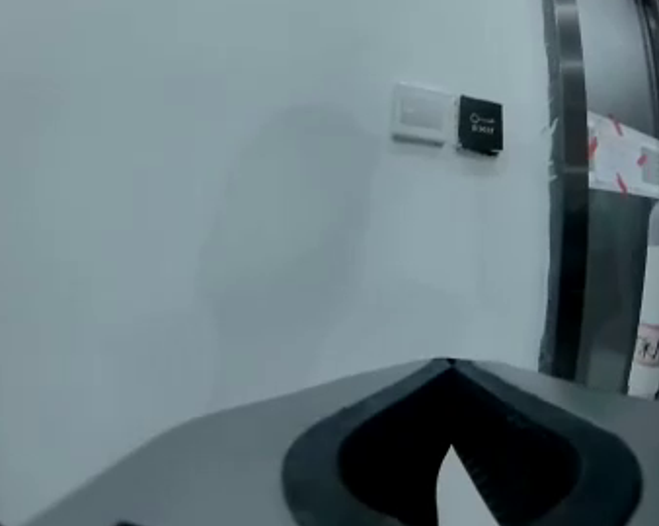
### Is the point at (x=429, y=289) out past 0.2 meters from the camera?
yes

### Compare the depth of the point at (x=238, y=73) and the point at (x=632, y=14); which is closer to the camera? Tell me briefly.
the point at (x=238, y=73)

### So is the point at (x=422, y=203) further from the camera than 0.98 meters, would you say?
no

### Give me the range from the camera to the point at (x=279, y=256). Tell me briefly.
Somewhere near 0.429 meters.

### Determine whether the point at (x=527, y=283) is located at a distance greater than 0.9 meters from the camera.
no

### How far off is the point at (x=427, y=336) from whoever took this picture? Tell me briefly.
Estimated at 0.456 meters.

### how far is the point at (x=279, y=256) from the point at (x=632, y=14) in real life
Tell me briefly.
Approximately 1.649 meters.

